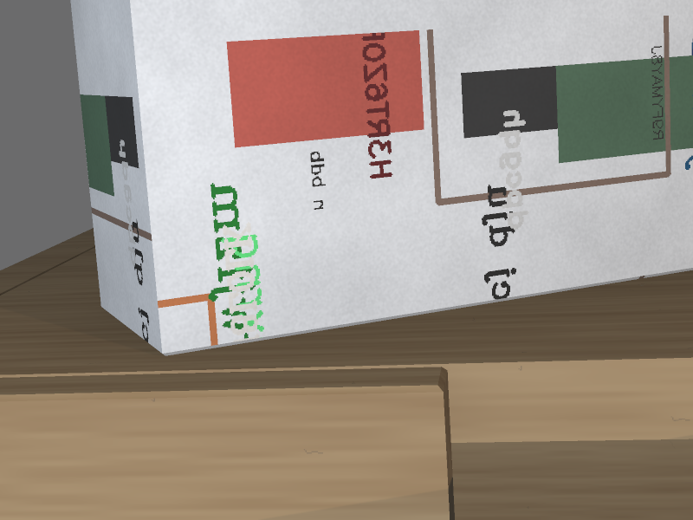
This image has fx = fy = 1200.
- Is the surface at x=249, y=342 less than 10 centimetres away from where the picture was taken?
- no
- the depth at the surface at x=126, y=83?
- roughly 24.3 centimetres
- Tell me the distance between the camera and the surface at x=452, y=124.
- roughly 26.3 centimetres
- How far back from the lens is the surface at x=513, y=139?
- roughly 27.0 centimetres
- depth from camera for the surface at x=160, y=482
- roughly 22.1 centimetres
